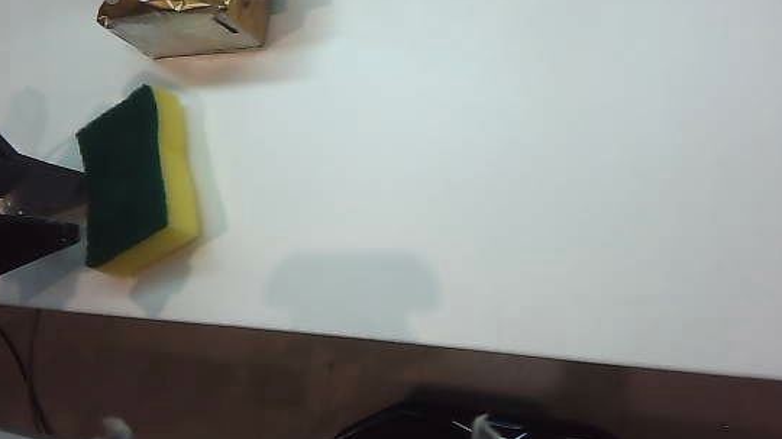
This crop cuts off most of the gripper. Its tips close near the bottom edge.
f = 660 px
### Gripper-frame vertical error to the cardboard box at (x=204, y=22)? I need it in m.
Down by 0.048 m

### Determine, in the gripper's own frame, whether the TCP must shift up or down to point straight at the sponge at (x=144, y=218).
Down

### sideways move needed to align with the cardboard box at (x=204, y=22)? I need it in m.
Left by 0.096 m

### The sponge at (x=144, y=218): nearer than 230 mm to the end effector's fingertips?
No

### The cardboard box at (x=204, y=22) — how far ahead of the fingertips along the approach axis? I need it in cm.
32.7 cm

